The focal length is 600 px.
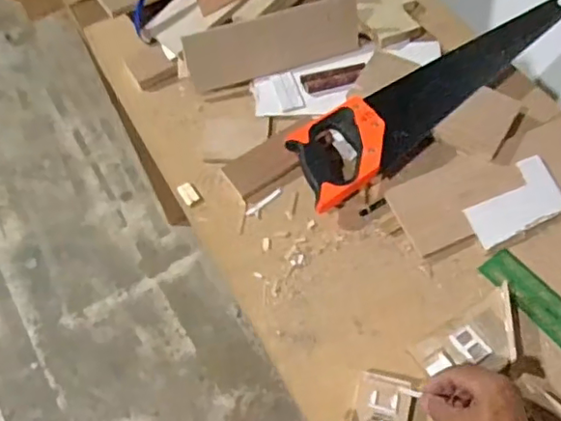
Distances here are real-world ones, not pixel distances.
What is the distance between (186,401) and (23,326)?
1.738ft

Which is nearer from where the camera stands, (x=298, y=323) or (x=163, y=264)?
(x=298, y=323)

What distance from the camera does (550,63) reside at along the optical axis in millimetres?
1251

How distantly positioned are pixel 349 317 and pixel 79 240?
131.0cm

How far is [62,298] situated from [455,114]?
130.3 cm

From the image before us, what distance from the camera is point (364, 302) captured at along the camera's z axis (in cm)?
72.4

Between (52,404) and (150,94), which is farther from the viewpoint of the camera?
(52,404)

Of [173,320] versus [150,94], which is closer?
[150,94]

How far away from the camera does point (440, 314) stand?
70.7 centimetres

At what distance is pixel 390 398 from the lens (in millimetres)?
628

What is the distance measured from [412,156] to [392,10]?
0.284m

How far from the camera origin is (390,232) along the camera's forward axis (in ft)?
2.505

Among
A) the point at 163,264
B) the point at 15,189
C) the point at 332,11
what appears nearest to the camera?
the point at 332,11

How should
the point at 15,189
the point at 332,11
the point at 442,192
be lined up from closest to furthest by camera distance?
the point at 442,192 < the point at 332,11 < the point at 15,189

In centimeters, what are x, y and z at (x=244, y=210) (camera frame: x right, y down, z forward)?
(-4.7, 0.0, 80.3)

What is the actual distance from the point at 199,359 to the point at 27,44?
1.463m

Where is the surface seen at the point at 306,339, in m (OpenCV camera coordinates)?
(0.031, 0.154, 0.703)

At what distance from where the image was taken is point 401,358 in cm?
68.7

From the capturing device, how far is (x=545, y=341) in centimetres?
66.1

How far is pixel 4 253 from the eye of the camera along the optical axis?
181.5cm

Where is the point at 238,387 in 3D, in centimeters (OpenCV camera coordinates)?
(-10.9, 45.7, 152.0)

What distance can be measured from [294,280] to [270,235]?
74mm

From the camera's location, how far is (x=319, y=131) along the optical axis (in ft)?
2.695
